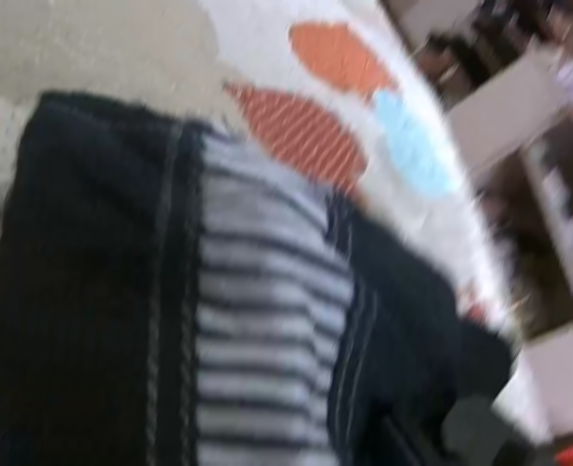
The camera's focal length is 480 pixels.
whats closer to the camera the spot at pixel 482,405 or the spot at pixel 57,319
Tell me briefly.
The spot at pixel 57,319, it seems.
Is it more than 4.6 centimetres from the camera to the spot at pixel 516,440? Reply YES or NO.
YES
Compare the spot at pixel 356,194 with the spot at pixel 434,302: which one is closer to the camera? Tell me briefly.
Looks like the spot at pixel 434,302.
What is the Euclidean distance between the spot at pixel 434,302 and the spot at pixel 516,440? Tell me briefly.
About 4.6 centimetres apart.
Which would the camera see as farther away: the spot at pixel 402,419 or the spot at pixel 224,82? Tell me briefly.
The spot at pixel 224,82 sits farther back.
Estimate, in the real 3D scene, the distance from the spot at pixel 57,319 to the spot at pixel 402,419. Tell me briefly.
Looks like 7.6 centimetres.
